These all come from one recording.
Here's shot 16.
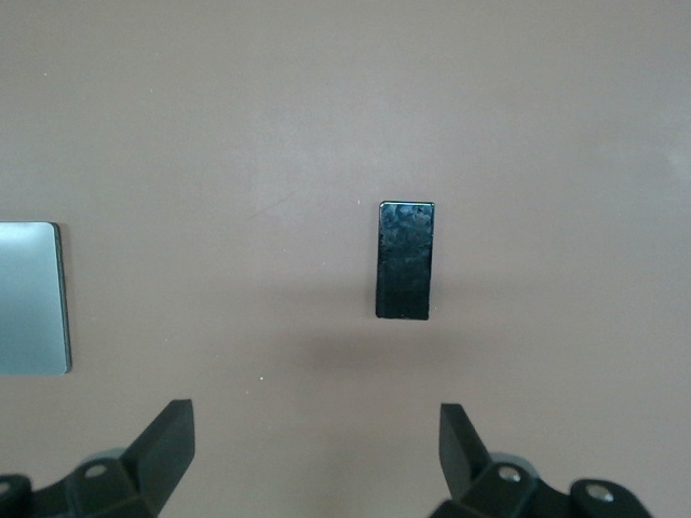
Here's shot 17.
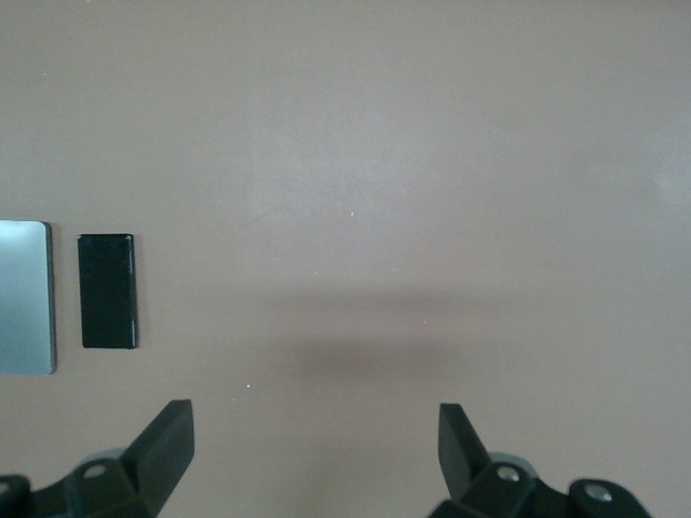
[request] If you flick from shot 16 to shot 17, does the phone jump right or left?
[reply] left
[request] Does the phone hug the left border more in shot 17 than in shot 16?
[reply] yes
